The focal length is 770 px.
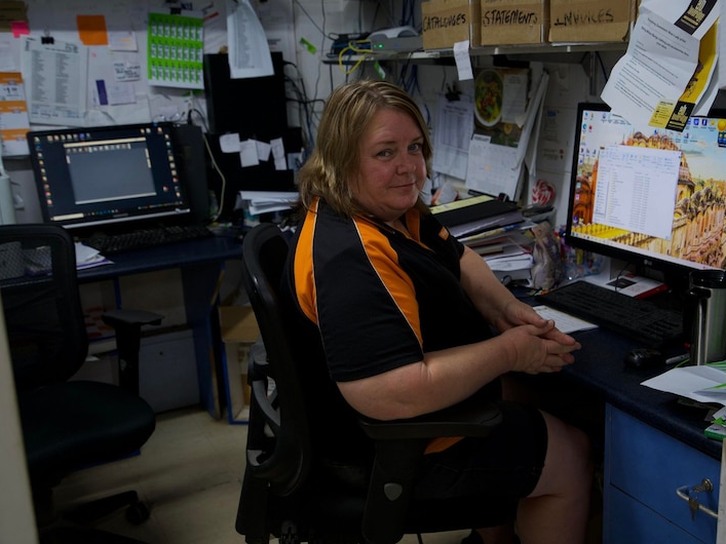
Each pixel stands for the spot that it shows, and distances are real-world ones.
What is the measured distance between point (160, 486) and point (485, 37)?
180cm

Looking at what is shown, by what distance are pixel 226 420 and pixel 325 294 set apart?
1.89 metres

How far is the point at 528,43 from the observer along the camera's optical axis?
1938 mm

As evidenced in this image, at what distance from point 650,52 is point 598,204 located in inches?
26.4

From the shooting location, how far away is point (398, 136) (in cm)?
156

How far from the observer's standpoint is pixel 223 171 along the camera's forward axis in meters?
3.18

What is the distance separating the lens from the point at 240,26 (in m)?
3.17

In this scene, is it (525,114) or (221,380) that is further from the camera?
(221,380)

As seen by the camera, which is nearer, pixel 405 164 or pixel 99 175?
pixel 405 164

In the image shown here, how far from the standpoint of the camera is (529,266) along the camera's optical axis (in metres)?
2.18

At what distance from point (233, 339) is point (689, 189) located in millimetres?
1789

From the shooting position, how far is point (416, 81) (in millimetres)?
3007

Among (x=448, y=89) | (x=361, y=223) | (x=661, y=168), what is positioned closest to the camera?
(x=361, y=223)

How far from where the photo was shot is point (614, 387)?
4.89 ft

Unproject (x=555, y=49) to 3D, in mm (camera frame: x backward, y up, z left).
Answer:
(-1869, 545, -470)

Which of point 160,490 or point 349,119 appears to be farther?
point 160,490

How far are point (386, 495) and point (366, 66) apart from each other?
7.23 ft

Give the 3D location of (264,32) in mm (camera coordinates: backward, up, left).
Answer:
(-3246, 1005, 412)

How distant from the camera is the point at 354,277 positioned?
1372 mm

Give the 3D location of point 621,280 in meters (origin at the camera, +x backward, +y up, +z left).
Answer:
(-2.06, -0.02, -0.70)

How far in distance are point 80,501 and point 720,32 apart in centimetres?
244

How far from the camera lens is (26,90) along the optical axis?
9.58 feet

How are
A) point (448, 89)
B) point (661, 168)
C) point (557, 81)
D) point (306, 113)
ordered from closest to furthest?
point (661, 168) < point (557, 81) < point (448, 89) < point (306, 113)
